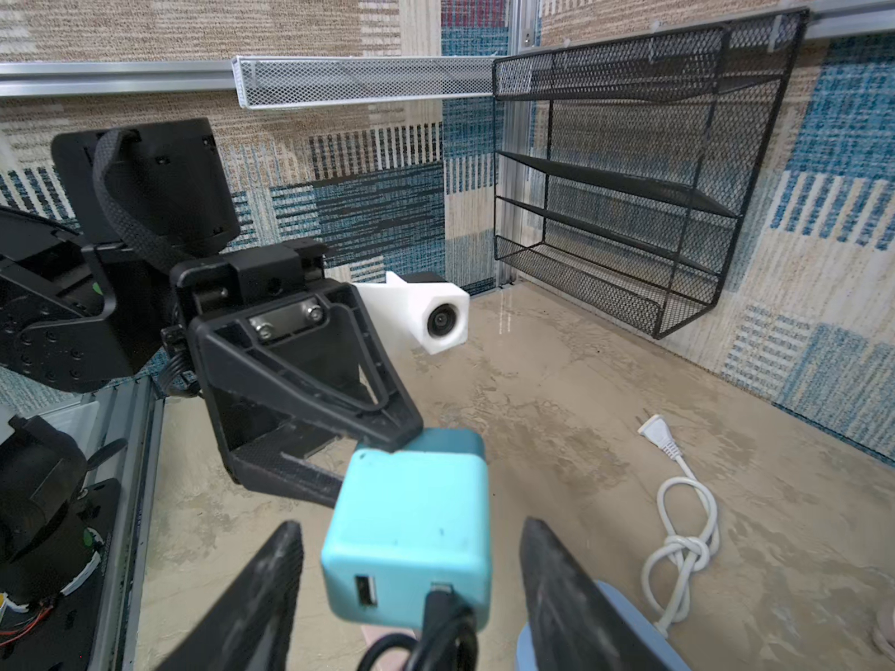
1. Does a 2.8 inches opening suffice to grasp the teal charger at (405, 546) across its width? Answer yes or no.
Yes
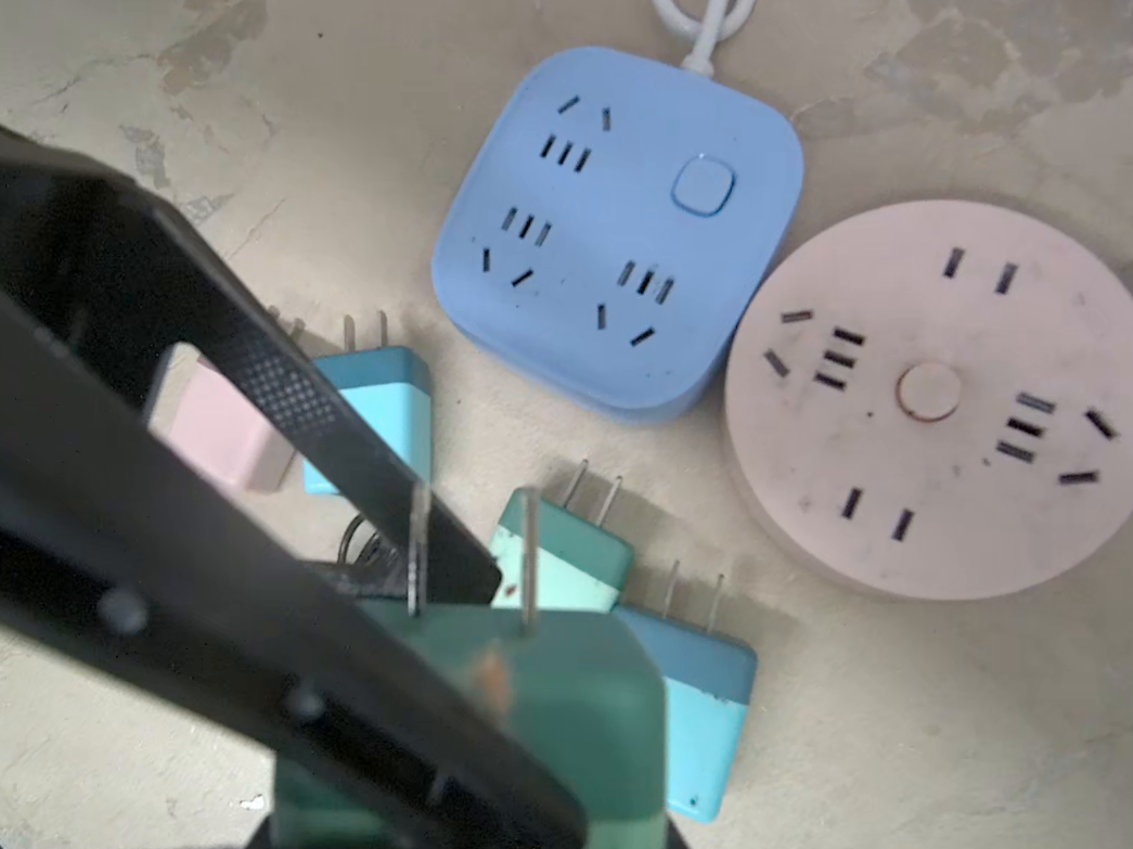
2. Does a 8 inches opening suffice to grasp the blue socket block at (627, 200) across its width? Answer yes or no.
Yes
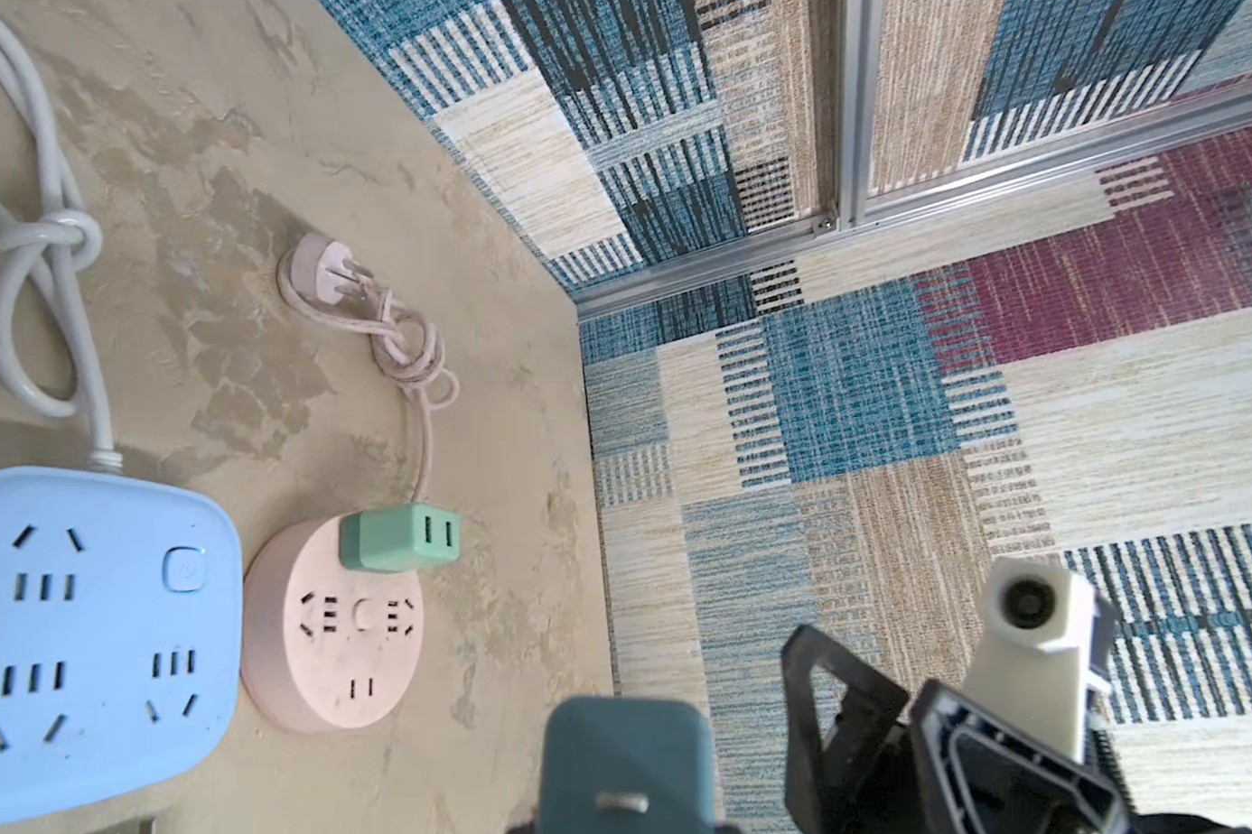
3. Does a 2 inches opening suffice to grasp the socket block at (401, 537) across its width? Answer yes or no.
Yes
